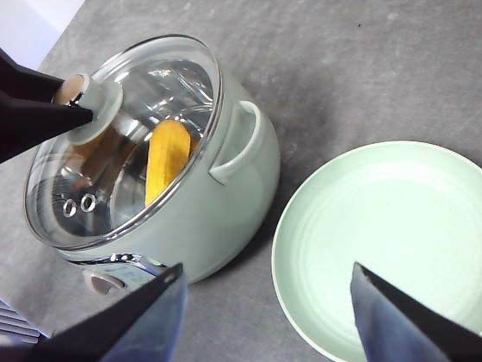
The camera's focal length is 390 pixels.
(1) Quick one: lateral offset from the jaws to the plate at column 401, row 251? Use a full sentence.
Solution: The horizontal offset in the image from the tool tip to the plate at column 401, row 251 is 0.115 m right.
(2) how far forward must the claw go to be level with the steamer at column 227, row 208
Use a full sentence.
Solution: The fingertips would draw level with the steamer at column 227, row 208 after a forward move of 0.207 m.
(3) Does reaching the yellow corn at column 168, row 161 mean moving the hand left or right? Use a full sentence.
Solution: For alignment with the yellow corn at column 168, row 161, the direction of travel is left.
(4) The steamer at column 227, row 208, left or right of the fingertips, and how much? Use a full sentence.
Solution: The lateral move that lines the hand up with the steamer at column 227, row 208 is 0.037 m left.
(5) Would the gripper still be short of the plate at column 401, row 251 after advancing 0.07 m in the direction it points? (Y/N)
Solution: Y.
(6) How far does the camera sit from the yellow corn at column 168, row 161? Use a full sentence.
Solution: The camera sees the yellow corn at column 168, row 161 at a depth of 0.400 m.
